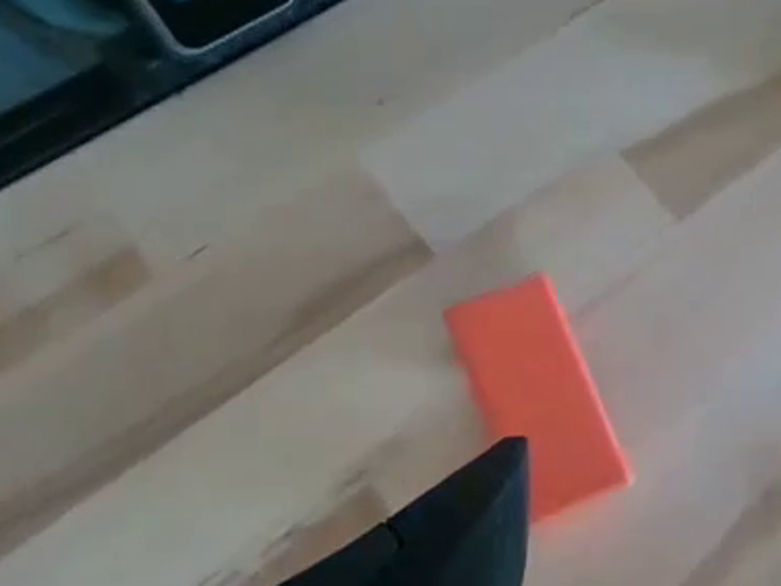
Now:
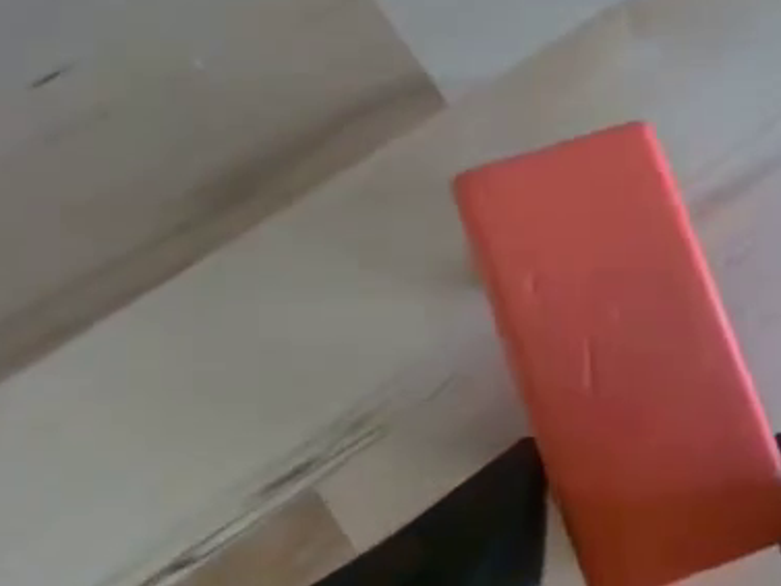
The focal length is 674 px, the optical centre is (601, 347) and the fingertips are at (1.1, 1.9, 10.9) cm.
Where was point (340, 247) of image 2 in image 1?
[375, 344]
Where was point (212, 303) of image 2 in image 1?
[301, 381]
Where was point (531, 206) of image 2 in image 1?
[488, 322]
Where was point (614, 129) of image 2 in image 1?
[526, 279]
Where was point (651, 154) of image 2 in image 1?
[549, 295]
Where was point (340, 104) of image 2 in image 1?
[370, 259]
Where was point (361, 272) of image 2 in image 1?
[388, 358]
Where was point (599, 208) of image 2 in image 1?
[522, 322]
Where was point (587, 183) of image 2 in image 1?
[515, 309]
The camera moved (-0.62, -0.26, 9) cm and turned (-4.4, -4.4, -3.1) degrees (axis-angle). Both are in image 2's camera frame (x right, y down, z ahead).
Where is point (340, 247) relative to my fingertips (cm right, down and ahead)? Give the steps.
In image 1: (375, 344)
Lens distortion: small
Without the rotation = (375, 344) rotated by (4.4, 4.4, 3.1) degrees = (432, 282)
Parallax in x = 432 − 340 = 92 px
Pixels from centre = 432 − 601 = -169 px
Depth = (focal length × move right − pixels from centre × move ahead) ÷ parallax = (674 × (-0.62) − (-169) × 9) ÷ 92 = (-417.88 − (-1521)) ÷ 92 = 1103.12 ÷ 92 = 12.0 cm
Right of the camera = (x − centre x) × depth ÷ focal length = (340 − 601) × 12.0 ÷ 674 = -4.6 cm
Down from the camera = (y − centre y) × depth ÷ focal length = (247 − 347) × 12.0 ÷ 674 = -1.8 cm
From the fingertips = (right, down, depth) − fingertips = (-4.6, -1.8, 12.0) − (1.1, 1.9, 10.9) = (-5.7, -3.7, 1.1) cm
If I closed now, would that point be between the fingertips? no
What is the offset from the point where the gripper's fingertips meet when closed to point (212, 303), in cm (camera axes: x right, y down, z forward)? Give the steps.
In image 1: (301, 381)
Lens distortion: small
Without the rotation = (301, 381) rotated by (4.4, 4.4, 3.1) degrees = (361, 315)
Parallax in x = 361 − 212 = 149 px
Pixels from centre = 361 − 601 = -240 px
Depth = (focal length × move right − pixels from centre × move ahead) ÷ parallax = (674 × (-0.62) − (-240) × 9) ÷ 149 = (-417.88 − (-2160)) ÷ 149 = 1742.12 ÷ 149 = 11.7 cm
Right of the camera = (x − centre x) × depth ÷ focal length = (212 − 601) × 11.7 ÷ 674 = -6.8 cm
Down from the camera = (y − centre y) × depth ÷ focal length = (303 − 347) × 11.7 ÷ 674 = -0.8 cm
From the fingertips = (right, down, depth) − fingertips = (-6.8, -0.8, 11.7) − (1.1, 1.9, 10.9) = (-7.9, -2.7, 0.8) cm
If I closed now, would that point be between the fingertips? no
